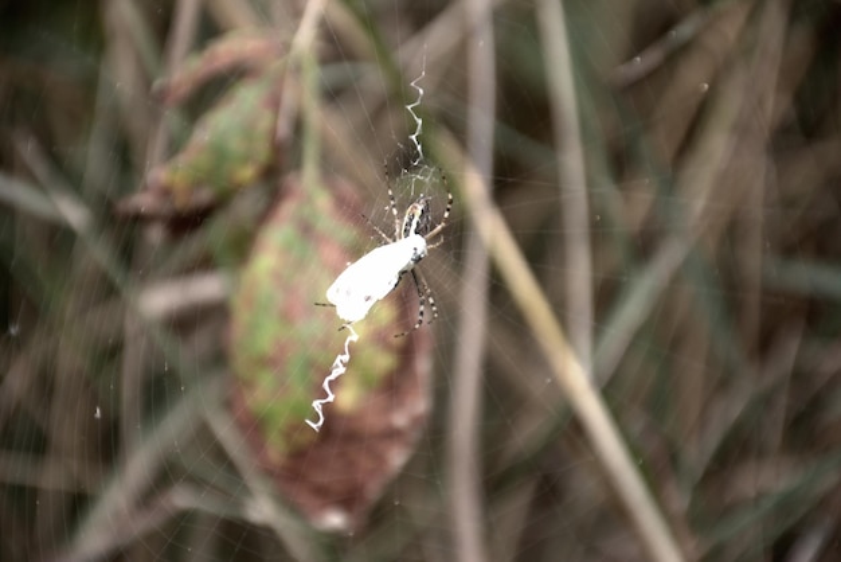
In this picture, how far from the camera is the spider?
[a] 8.5 inches
[b] 4.7 inches
Answer: a
Compare the depth of the spot at pixel x=96, y=151 and the spot at pixel x=270, y=144. Which is farther?
[a] the spot at pixel x=96, y=151
[b] the spot at pixel x=270, y=144
Answer: a
Tell me how far into the scene the spot at pixel x=2, y=326 sits, measured from the camera.
[a] 9.5 inches
[b] 4.6 inches
[c] 19.5 inches
Answer: a
How far is the spot at pixel x=481, y=12 from me, looking through this camera?
[a] 16.0 inches
[b] 8.6 inches
[c] 4.7 inches
[d] 29.5 inches
Answer: b
How far is the spot at pixel x=2, y=326 to the spider at x=391, y=262?
[a] 4.0 inches
[b] 2.8 inches
Answer: b
